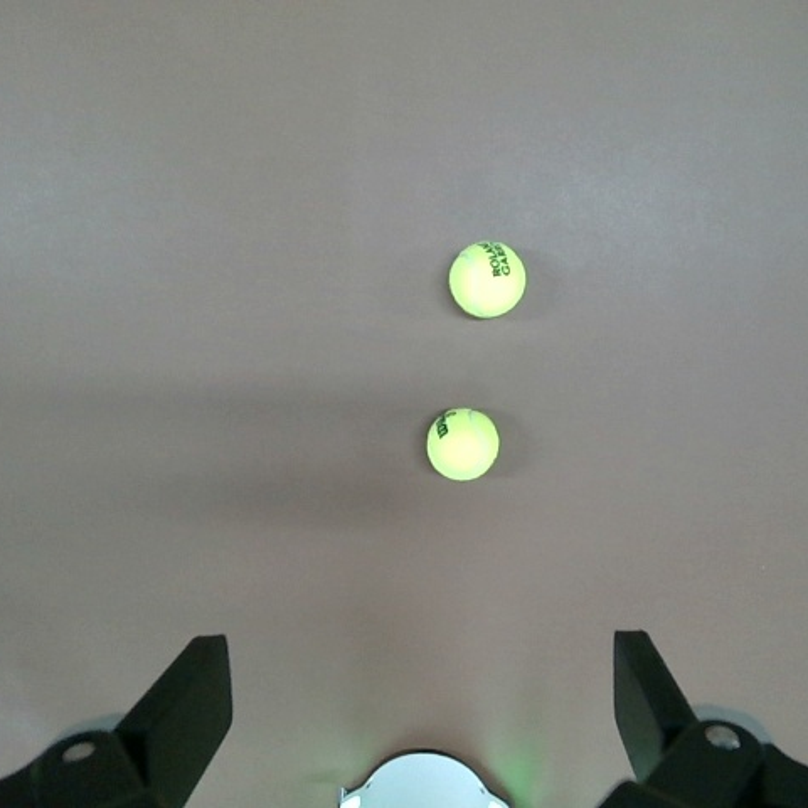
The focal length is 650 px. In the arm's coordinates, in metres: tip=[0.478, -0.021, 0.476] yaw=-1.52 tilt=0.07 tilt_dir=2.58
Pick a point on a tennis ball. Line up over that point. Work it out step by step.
Tennis ball: at (463, 436)
Where the gripper would land: (468, 383)
Gap right in the picture ≈ -0.003 m
Gap up in the picture ≈ -0.041 m
Picture right, in the arm's axes = (cos(yaw), sin(yaw)) = (cos(-1.52), sin(-1.52)) = (0.051, -0.999)
Picture up, in the arm's axes = (-sin(yaw), cos(yaw)) = (0.999, 0.051)
Move = gap right × picture right + gap up × picture up = -0.003 × (0.051, -0.999) + (-0.041) × (0.999, 0.051) = (-0.041, 0.001) m
New position = tip + move = (0.478, -0.021) + (-0.041, 0.001) = (0.437, -0.020) m
Length of the move = √((-0.041)² + 0.001²) = 0.041 m
Lined up already (within 0.02 m)? 0.041 ≥ 0.02, so no
